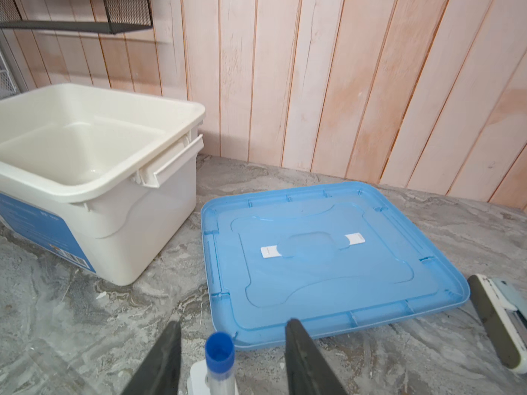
### Would 40 millimeters of travel straight ahead put the fingertips short of the blue cap seen at (218, 344)?
No

### Is the gripper to the right or left of the blue lid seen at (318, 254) in the image?
left

### To get to the blue cap seen at (218, 344), must the blue lid move right or left in the picture?
left

### to bring the blue lid to the blue cap seen at (218, 344), closer to camera or farther from camera?
closer

